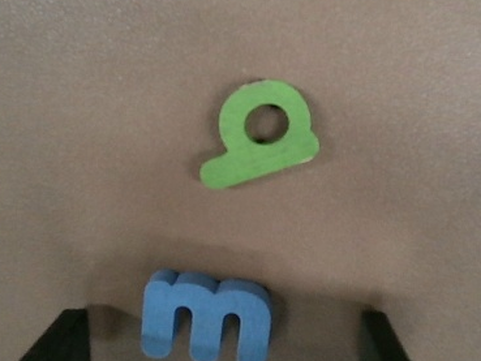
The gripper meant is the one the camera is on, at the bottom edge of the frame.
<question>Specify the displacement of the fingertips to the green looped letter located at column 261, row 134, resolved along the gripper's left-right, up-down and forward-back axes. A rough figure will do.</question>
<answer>1 cm to the right; 7 cm up; 2 cm back</answer>
